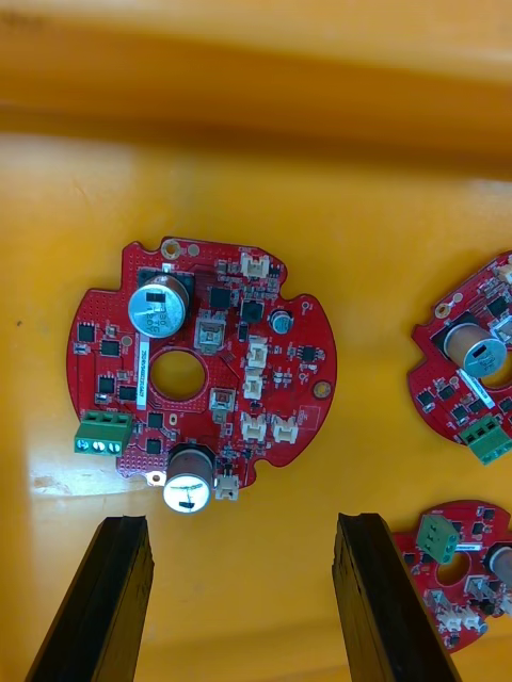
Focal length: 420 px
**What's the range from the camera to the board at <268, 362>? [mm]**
141 mm, roughly.

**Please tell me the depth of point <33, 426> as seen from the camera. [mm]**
About 148 mm.

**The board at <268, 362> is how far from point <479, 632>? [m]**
roughly 0.200 m

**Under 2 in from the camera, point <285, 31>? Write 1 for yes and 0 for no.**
0

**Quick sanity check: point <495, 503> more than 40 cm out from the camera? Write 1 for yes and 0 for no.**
0

